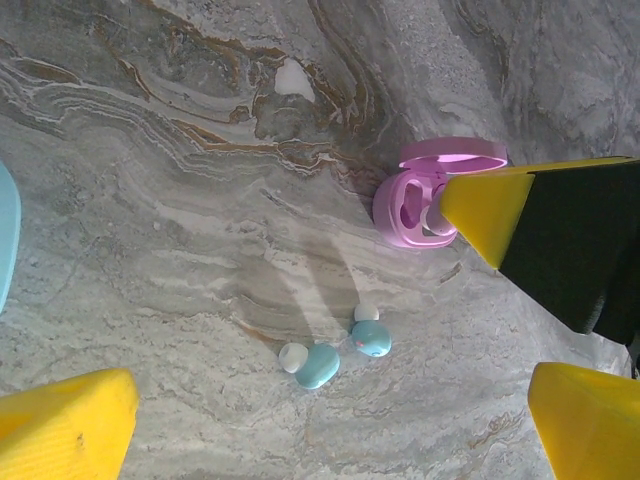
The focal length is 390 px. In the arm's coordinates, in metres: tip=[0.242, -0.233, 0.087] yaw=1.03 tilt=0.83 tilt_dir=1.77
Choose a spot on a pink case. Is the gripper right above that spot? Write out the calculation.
Pink case: pixel (410, 205)
Where the gripper would land: (209, 343)
Offset right in the image ≈ 0.098 m
Offset up in the image ≈ 0.061 m
Image right, in the arm's axes = (cos(yaw), sin(yaw)) = (cos(1.03), sin(1.03)) = (0.515, 0.857)
Image up, in the arm's axes = (-sin(yaw), cos(yaw)) = (-0.857, 0.515)
Move = offset right × image right + offset up × image up = 0.098 × (0.515, 0.857) + 0.061 × (-0.857, 0.515) = (-0.002, 0.115) m
New position = tip + move = (0.242, -0.233) + (-0.002, 0.115) = (0.240, -0.118) m
Length of the move = √((-0.002)² + 0.115²) = 0.115 m
Lined up (within 0.02 m)? 0.115 ≥ 0.02, so no
